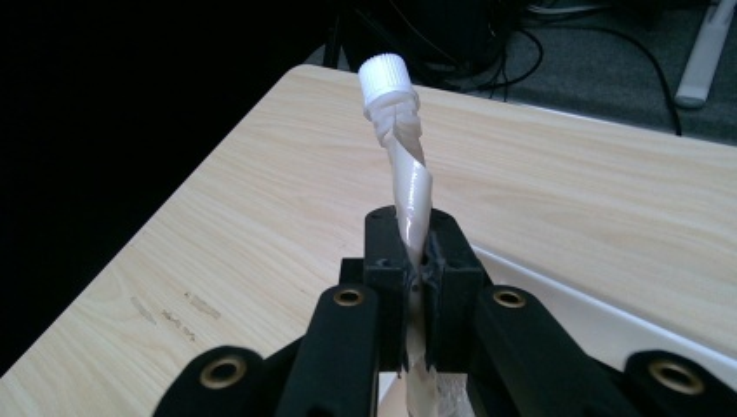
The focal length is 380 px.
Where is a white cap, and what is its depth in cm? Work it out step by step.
Location: (383, 72)
Endpoints: (359, 82), (408, 75)
Size in pixels = sqrt((408 - 359)^2 + (82 - 75)^2) = 49 px
True size ≈ 1.7 cm
Depth = focal length * true size / size in pixels = 380 * 1.7 / 49 = 13.2 cm
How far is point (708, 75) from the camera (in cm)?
110.5
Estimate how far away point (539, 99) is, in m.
1.261
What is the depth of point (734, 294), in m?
0.237
